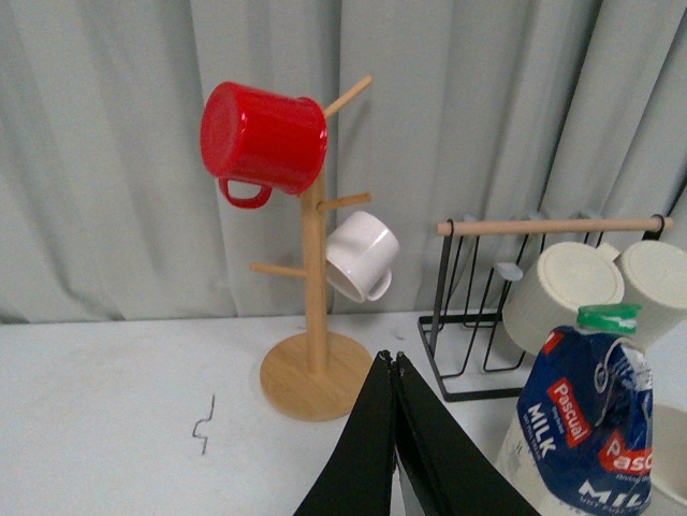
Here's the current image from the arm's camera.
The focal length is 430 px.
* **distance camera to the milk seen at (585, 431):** 248 mm
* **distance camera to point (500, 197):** 471 mm
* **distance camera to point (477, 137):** 438 mm
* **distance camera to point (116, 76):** 368 mm
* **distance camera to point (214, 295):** 532 mm
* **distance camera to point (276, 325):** 559 mm
